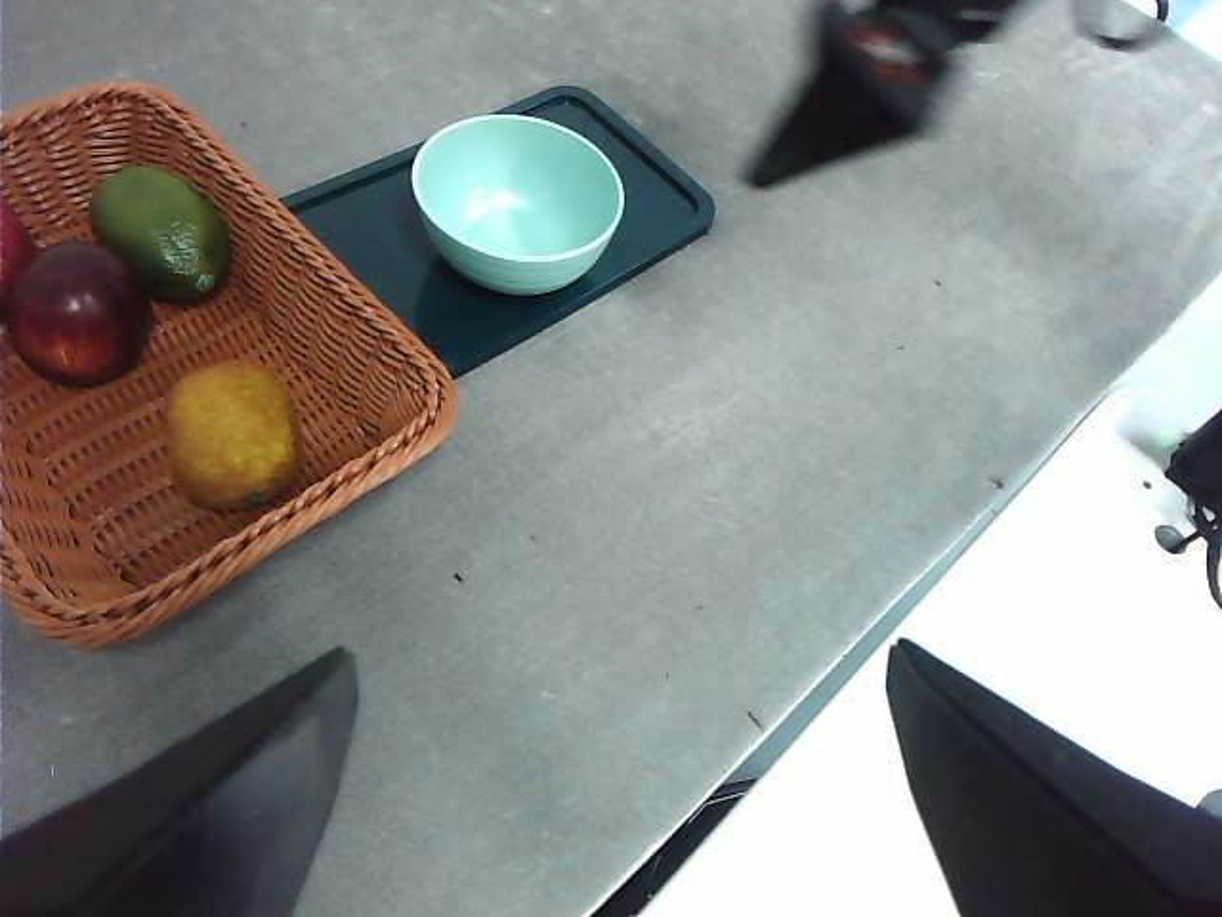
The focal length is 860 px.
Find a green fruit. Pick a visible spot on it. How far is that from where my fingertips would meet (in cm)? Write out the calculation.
Where the fingertips would meet: at (632, 667), depth ≈ 12.3 cm
Green fruit: at (161, 230), depth ≈ 43.0 cm
Ahead = object depth − fingertip depth = 43.0 − 12.3 = 30.7 cm
Right of the fingertips ≈ -23.0 cm
Down from the fingertips ≈ -14.3 cm
Distance = √(ahead² + right² + down²) = √(30.7² + (-23.0)² + (-14.3)²) = 40.9 cm
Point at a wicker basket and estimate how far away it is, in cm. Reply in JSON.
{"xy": [361, 362], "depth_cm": 43.3}
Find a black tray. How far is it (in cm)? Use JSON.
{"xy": [650, 182], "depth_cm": 60.3}
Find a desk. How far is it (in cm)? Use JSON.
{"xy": [726, 497], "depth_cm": 47.8}
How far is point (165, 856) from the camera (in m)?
0.080
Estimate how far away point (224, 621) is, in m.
0.394
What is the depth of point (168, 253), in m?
0.431
